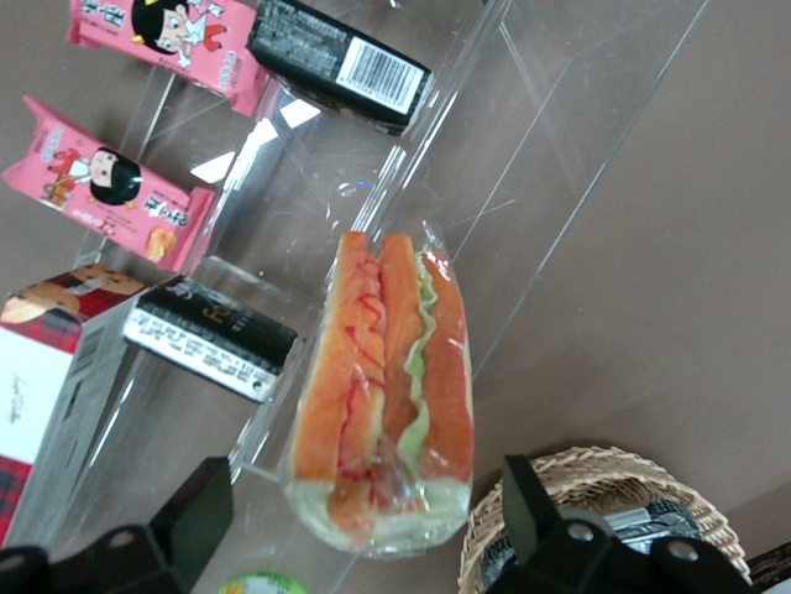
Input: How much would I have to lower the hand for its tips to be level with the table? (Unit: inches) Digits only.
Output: 8.7
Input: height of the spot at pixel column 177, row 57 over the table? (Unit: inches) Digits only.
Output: 2.6
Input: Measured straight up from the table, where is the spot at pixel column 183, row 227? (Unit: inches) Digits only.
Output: 2.5
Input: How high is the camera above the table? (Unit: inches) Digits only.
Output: 14.2
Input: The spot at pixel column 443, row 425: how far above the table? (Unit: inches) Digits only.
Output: 9.7
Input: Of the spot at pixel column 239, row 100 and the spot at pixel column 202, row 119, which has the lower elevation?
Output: spot at pixel column 202, row 119
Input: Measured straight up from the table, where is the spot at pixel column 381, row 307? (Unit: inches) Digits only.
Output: 7.8
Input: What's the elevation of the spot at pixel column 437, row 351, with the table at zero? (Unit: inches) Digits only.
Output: 8.6
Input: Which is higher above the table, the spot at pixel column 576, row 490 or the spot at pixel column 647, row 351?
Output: spot at pixel column 576, row 490
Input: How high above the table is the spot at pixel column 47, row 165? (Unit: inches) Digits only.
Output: 2.7
